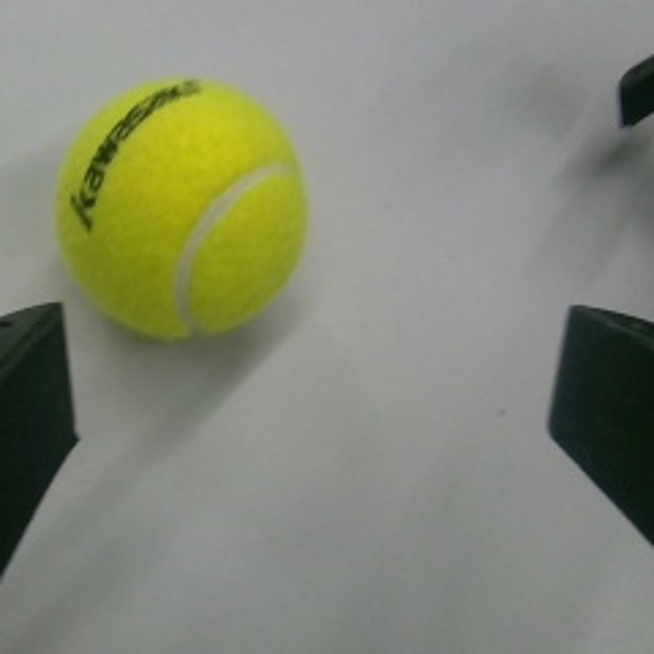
> check: width of the tennis ball seen at (181,211) < 10 cm? Answer yes or no.
Yes
> The tennis ball seen at (181,211) — depth?
12.8 cm
